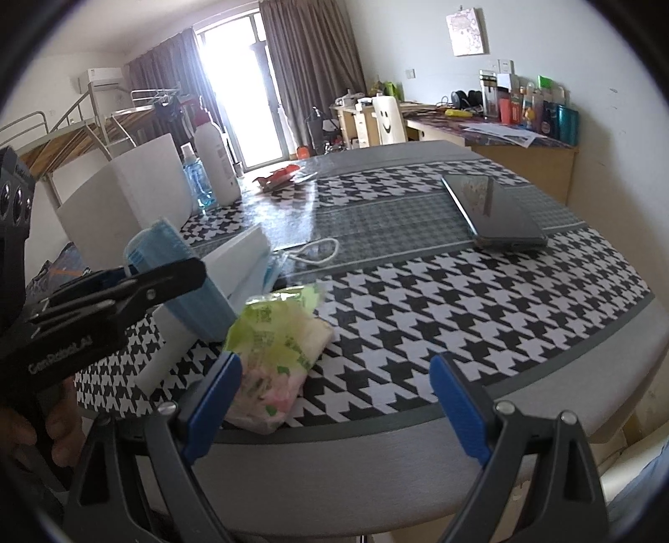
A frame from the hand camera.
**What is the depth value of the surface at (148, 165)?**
24.1 cm or so.

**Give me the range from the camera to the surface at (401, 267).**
I'd say 18.8 cm.

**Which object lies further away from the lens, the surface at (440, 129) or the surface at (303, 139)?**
The surface at (303, 139) is farther.

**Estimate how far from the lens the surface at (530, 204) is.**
It's about 22.8 cm away.

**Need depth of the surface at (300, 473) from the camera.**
Somewhere near 9.7 cm.

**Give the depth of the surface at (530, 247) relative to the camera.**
Roughly 17.5 cm.

